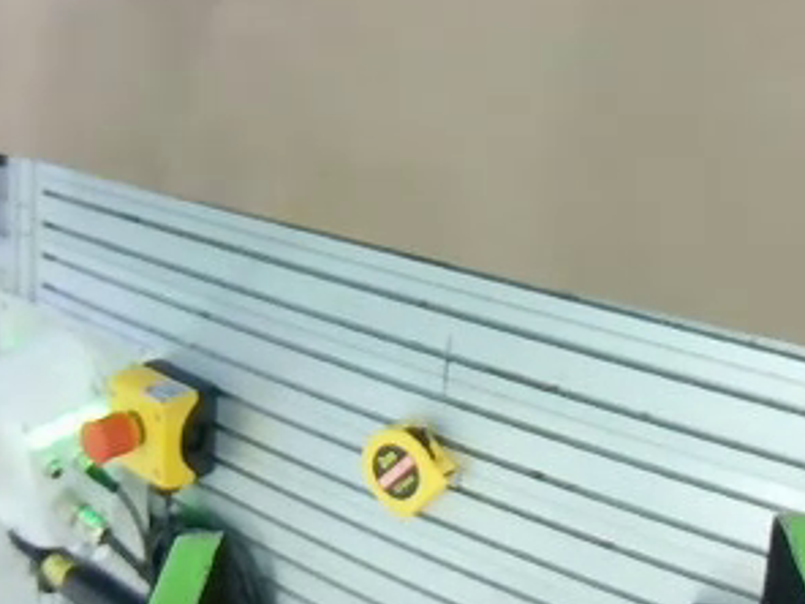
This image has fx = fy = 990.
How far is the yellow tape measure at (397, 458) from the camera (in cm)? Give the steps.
Actual size ≈ 5.6 cm
Edge pixels: (376, 433), (431, 497)
Size in pixels = √((431 − 376)² + (497 − 433)²) = 84 px
Depth = focal length × actual size / size in pixels = 990 × 5.6 / 84 = 66.0 cm
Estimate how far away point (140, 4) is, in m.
0.551
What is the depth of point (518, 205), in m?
0.438
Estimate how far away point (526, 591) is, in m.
0.642
